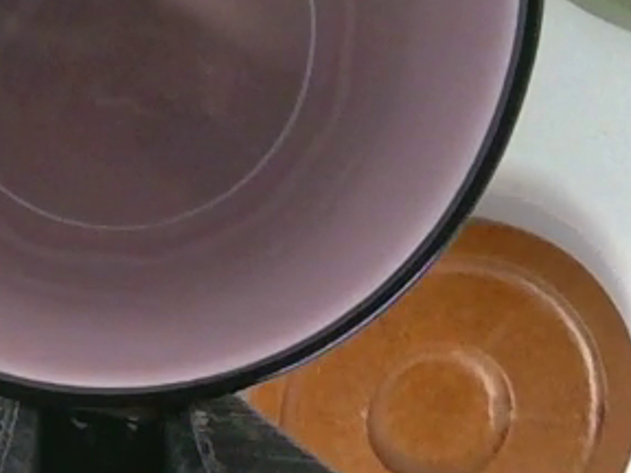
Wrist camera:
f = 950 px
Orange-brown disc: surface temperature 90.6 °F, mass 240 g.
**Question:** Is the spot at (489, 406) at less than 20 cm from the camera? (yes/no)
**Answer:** no

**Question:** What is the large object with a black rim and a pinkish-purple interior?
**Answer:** A bowl or pan

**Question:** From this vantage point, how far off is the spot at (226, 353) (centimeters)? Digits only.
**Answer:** 10.5

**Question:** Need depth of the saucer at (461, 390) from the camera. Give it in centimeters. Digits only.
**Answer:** 27.5

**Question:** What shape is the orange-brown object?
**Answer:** Round, like a disc

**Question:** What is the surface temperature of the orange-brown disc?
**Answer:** The surface temperature of the orange-brown disc is 90.6 °F.

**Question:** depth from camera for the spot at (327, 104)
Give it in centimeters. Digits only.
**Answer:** 14.1

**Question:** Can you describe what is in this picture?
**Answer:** A dark-rimmed bowl or pan with a pinkish-purple inside fills much of the view, partly covering an orange-brown saucer-like disc on a white surface.

